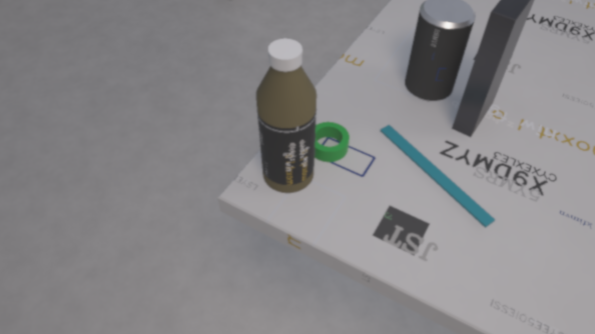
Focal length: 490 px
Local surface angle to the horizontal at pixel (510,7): 0 deg
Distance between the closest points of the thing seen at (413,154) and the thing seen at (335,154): 4.6 cm
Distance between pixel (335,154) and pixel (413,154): 9.5 cm
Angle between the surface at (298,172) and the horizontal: 90 deg
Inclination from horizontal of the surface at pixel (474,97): 90 deg
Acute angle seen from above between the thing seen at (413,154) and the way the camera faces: 34 deg
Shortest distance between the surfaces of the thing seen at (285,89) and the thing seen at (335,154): 0.8 cm
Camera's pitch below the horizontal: 51 deg
